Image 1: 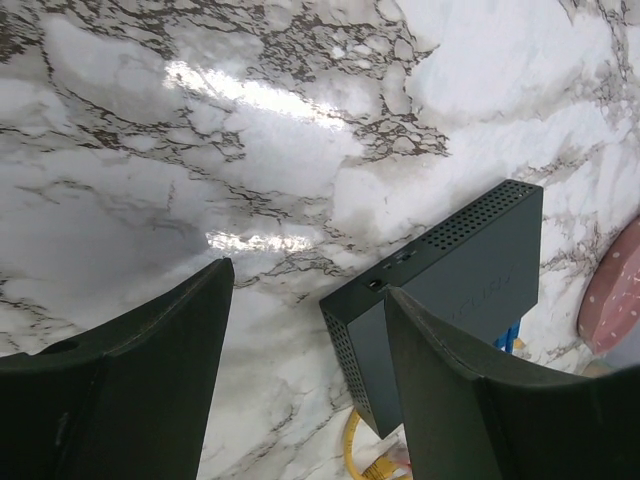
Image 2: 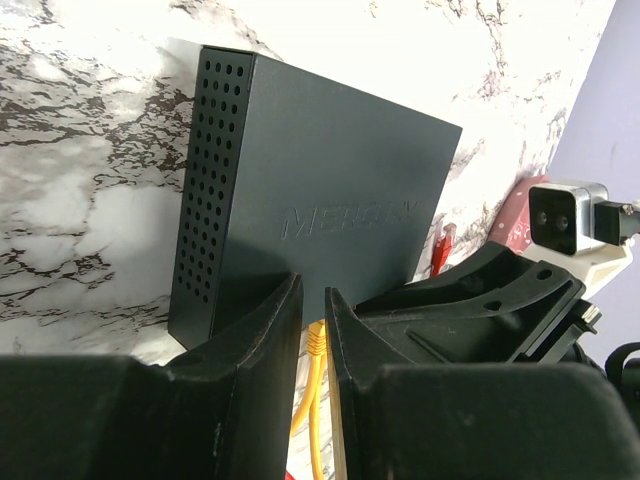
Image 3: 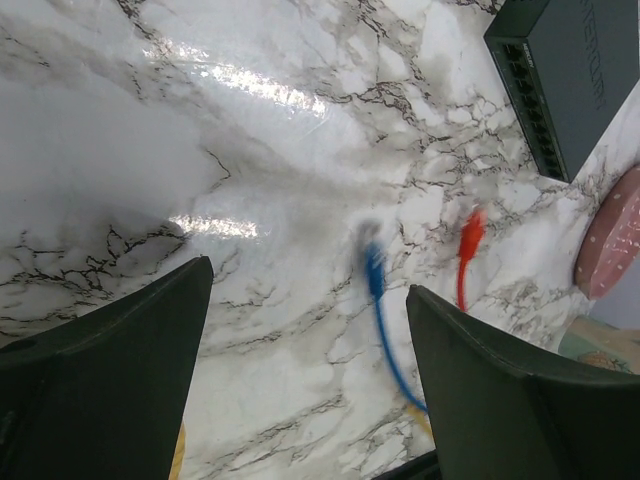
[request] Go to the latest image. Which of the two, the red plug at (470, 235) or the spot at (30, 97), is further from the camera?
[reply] My answer is the red plug at (470, 235).
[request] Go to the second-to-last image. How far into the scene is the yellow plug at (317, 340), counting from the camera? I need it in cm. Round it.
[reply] Maybe 21 centimetres.
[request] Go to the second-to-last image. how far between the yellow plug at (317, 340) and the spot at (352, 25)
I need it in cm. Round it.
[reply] I'd say 15 centimetres.
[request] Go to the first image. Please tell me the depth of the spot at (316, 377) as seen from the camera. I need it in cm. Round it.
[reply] It's about 23 centimetres away.
